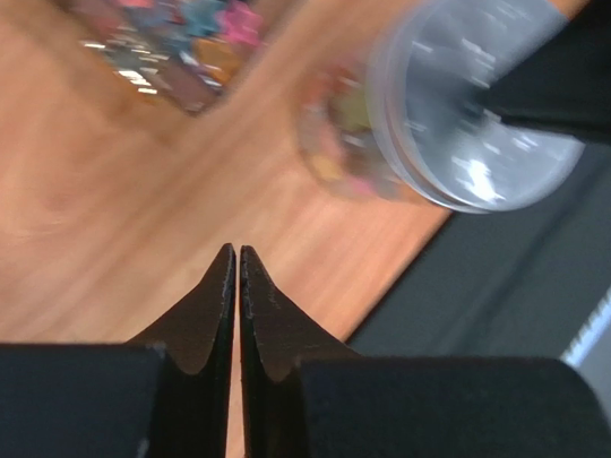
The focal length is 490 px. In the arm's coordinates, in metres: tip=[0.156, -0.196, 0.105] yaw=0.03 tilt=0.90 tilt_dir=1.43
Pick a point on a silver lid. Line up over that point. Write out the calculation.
Silver lid: at (482, 165)
Going straight down, the gripper lands at: (195, 229)
Error right in the image ~ 0.092 m
Error up in the image ~ 0.029 m
Image right, in the arm's axes = (cos(yaw), sin(yaw)) = (cos(0.03), sin(0.03)) = (1.000, 0.030)
Image up, in the arm's axes = (-sin(yaw), cos(yaw)) = (-0.030, 1.000)
Move = error right * image right + error up * image up = 0.092 * (1.000, 0.030) + 0.029 * (-0.030, 1.000) = (0.091, 0.032) m
New position = tip + move = (0.156, -0.196) + (0.091, 0.032) = (0.247, -0.164) m
Distance to move = sqrt(0.091**2 + 0.032**2) = 0.096 m
Lined up to begin with (within 0.02 m)? 0.096 >= 0.02, so no
